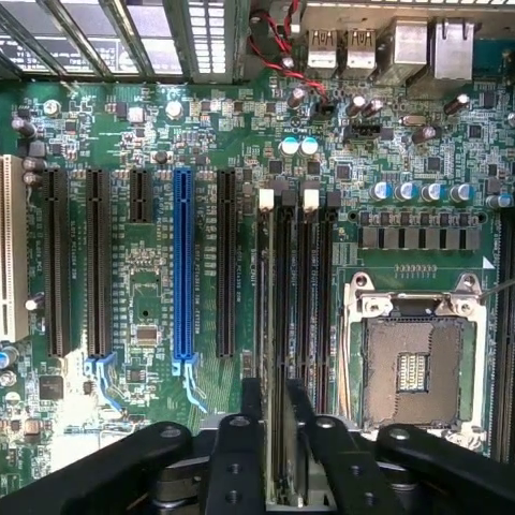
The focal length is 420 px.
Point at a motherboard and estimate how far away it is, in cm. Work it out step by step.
Pixel: (195, 240)
Endpoints: (261, 75), (274, 439)
Apparent span = sqrt((274 - 261)^2 + (439 - 75)^2) = 364 px
Real span: about 18.0 cm
Distance from the camera = focal length * real span / apparent span = 420 * 18.0 / 364 = 20.8 cm
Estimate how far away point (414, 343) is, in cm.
21.3
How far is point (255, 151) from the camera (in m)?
0.206
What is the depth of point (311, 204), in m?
0.190
